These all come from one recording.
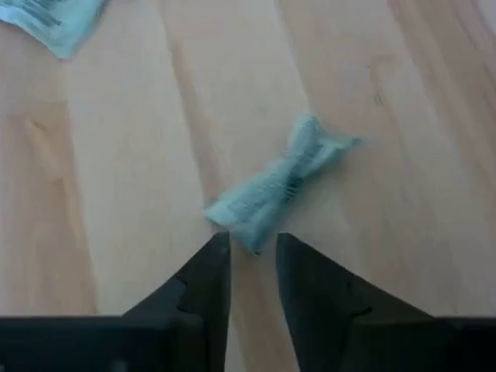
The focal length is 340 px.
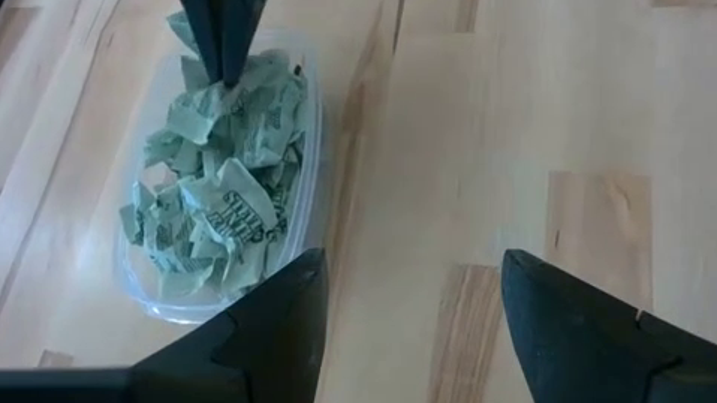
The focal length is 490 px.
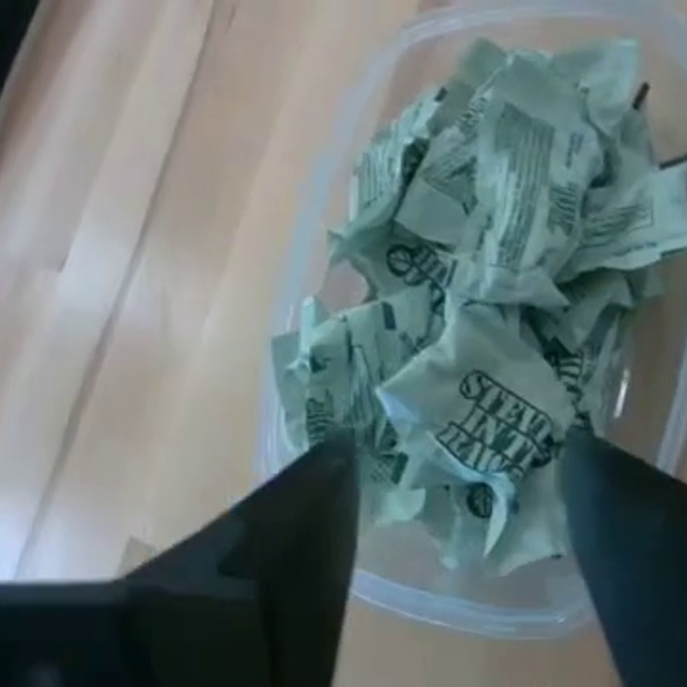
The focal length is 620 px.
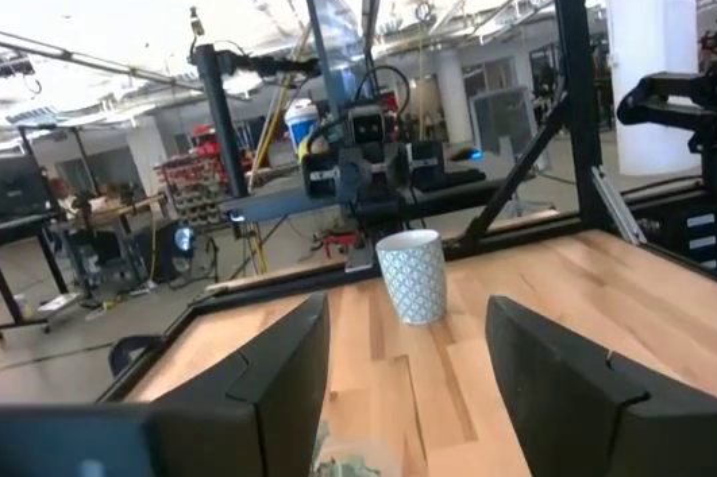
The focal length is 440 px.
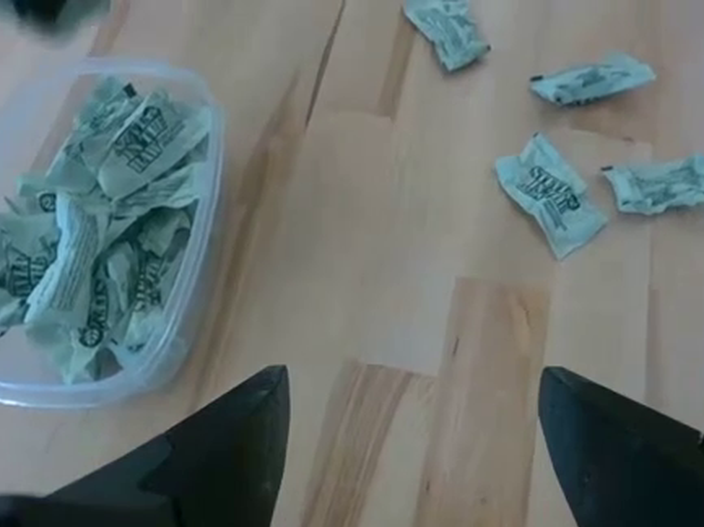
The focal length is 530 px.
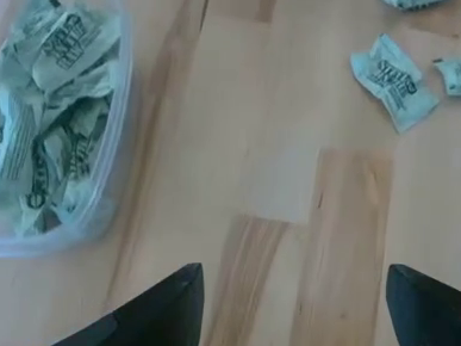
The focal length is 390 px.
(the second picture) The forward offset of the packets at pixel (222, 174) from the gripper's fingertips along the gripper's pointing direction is one hundred four millimetres.
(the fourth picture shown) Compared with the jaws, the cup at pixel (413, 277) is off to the right.
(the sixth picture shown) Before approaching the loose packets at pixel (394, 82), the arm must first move sixty-nine millimetres to the right and fifty millimetres up.
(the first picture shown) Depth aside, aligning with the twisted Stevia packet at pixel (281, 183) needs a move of ten millimetres to the right and seventeen millimetres up.
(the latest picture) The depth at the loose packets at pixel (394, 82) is two hundred thirty millimetres.
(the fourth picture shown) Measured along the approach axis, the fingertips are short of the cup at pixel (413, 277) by three hundred fifty-nine millimetres.
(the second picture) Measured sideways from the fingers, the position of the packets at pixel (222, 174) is seventy-six millimetres to the left.
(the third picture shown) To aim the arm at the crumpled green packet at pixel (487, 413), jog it six millimetres to the right and zero millimetres up.
